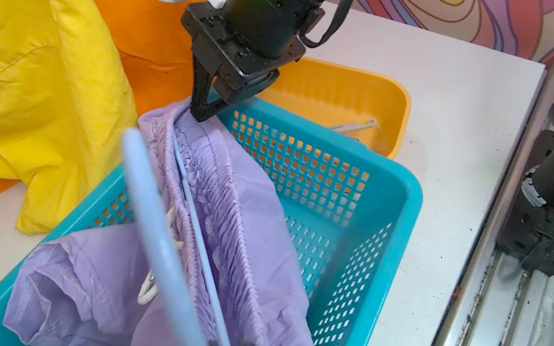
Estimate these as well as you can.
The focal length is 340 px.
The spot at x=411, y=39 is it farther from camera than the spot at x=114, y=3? Yes
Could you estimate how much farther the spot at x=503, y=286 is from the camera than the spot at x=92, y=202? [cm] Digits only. 10
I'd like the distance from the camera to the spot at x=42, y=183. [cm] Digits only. 38
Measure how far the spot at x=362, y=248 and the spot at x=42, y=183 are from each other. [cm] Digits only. 38
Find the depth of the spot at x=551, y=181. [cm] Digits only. 42
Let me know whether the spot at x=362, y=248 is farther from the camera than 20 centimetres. Yes
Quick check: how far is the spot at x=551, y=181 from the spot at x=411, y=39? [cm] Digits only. 33
